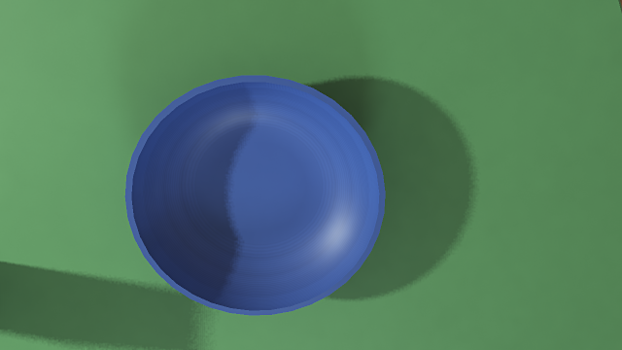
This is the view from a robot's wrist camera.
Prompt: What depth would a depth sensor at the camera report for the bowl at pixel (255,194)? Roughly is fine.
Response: approx. 10 inches

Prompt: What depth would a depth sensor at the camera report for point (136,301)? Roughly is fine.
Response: approx. 11 inches

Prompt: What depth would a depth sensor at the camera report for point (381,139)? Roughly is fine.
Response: approx. 10 inches

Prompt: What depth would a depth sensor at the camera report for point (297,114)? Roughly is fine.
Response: approx. 10 inches

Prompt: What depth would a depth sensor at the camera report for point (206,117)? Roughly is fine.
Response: approx. 9 inches

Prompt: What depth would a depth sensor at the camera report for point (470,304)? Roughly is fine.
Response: approx. 12 inches

